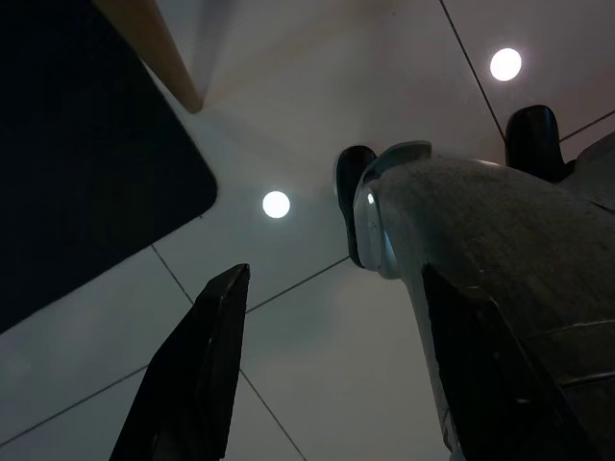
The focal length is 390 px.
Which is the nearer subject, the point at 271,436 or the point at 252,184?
the point at 252,184

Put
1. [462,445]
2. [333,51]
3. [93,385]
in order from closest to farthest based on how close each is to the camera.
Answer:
[462,445] < [333,51] < [93,385]

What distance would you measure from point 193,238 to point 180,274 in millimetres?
67

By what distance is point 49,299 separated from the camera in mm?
651

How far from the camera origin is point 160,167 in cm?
59.9

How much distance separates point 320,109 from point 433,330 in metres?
0.53

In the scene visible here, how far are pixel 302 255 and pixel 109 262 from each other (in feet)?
1.06

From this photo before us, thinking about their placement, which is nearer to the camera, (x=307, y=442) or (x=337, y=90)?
(x=337, y=90)

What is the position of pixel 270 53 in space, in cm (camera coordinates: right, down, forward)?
(-5.4, -26.2, 56.2)

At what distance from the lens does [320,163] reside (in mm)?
606

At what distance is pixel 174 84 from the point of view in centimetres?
44.7

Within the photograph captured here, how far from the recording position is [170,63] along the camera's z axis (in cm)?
38.8

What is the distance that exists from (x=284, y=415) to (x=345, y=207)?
40.8 cm

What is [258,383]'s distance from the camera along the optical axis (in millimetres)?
695

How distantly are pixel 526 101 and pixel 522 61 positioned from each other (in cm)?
5.9

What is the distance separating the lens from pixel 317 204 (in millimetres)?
621

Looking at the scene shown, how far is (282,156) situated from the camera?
0.60 m

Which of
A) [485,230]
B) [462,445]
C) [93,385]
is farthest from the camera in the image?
[93,385]

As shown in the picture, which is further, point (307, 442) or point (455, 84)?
point (307, 442)

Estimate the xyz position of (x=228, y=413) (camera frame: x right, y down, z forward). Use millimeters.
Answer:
(-18, 42, 88)

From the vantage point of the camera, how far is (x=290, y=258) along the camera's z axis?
25.23 inches

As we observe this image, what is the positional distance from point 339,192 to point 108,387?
0.55 m

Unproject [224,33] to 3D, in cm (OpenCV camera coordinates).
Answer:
(-12.0, -28.7, 55.1)
